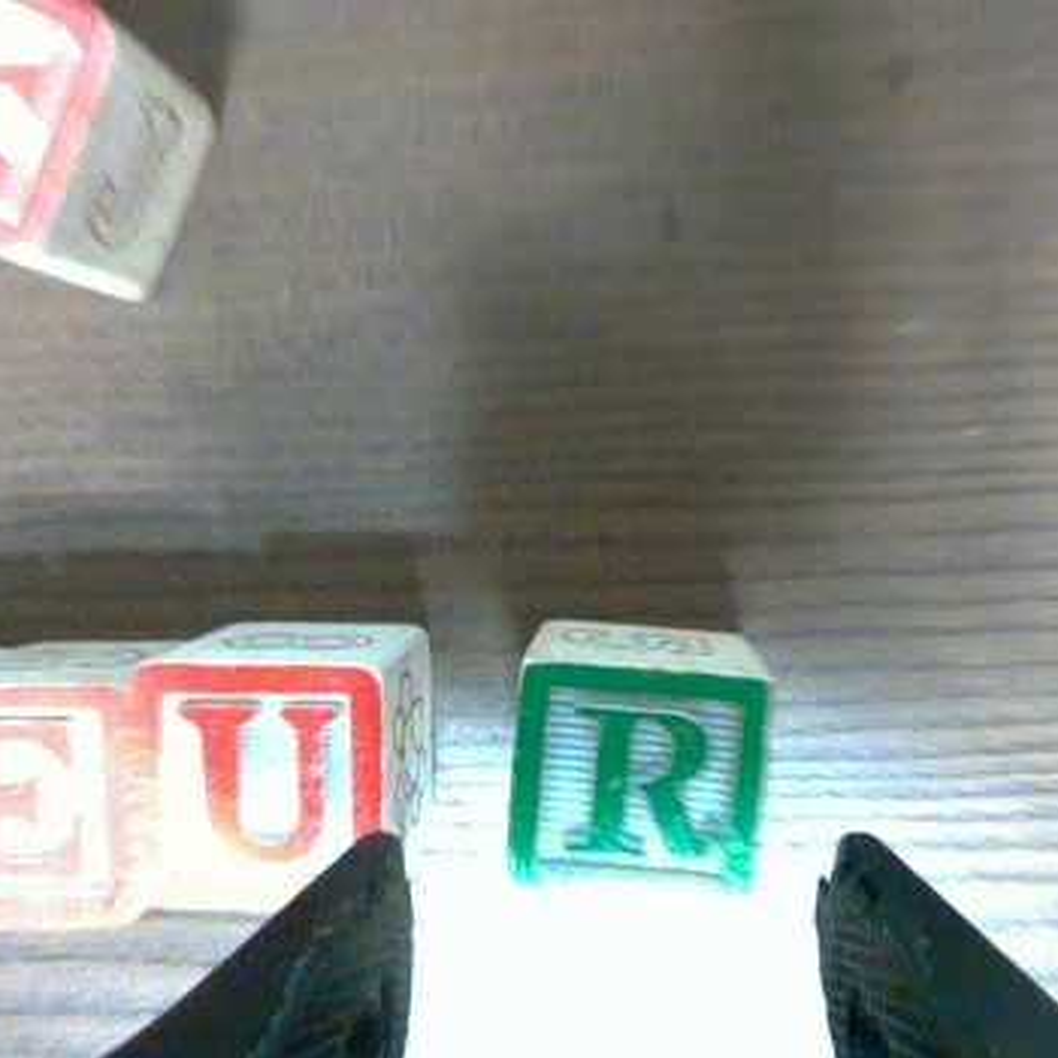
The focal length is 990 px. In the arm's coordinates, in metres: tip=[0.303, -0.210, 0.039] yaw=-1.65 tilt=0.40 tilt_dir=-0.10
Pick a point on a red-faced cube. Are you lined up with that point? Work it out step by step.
Red-faced cube: pixel (25, 784)
Spot straight below the gripper: (596, 818)
Error right in the image ≈ -0.069 m
Error up in the image ≈ 0.003 m
Image right, in the arm's axes = (cos(yaw), sin(yaw)) = (cos(-1.65), sin(-1.65)) = (-0.079, -0.997)
Image up, in the arm's axes = (-sin(yaw), cos(yaw)) = (0.997, -0.079)
Move = error right * image right + error up * image up = -0.069 * (-0.079, -0.997) + 0.003 * (0.997, -0.079) = (0.008, 0.069) m
Target = tip + move = (0.303, -0.210) + (0.008, 0.069) = (0.311, -0.141) m
Distance to move = sqrt(0.008^2 + 0.069^2) = 0.069 m
Lined up (within 0.02 m)? 0.069 >= 0.02, so no
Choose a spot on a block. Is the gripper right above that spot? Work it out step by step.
Block: pixel (642, 696)
Spot straight below the gripper: (596, 818)
Error right in the image ≈ 0.005 m
Error up in the image ≈ 0.015 m
Image right, in the arm's axes = (cos(yaw), sin(yaw)) = (cos(-1.65), sin(-1.65)) = (-0.079, -0.997)
Image up, in the arm's axes = (-sin(yaw), cos(yaw)) = (0.997, -0.079)
Move = error right * image right + error up * image up = 0.005 * (-0.079, -0.997) + 0.015 * (0.997, -0.079) = (0.015, -0.006) m
Target = tip + move = (0.303, -0.210) + (0.015, -0.006) = (0.318, -0.216) m
Distance to move = sqrt(0.015^2 + (-0.006)^2) = 0.016 m
Lined up (within 0.02 m)? 0.016 < 0.02, so yes
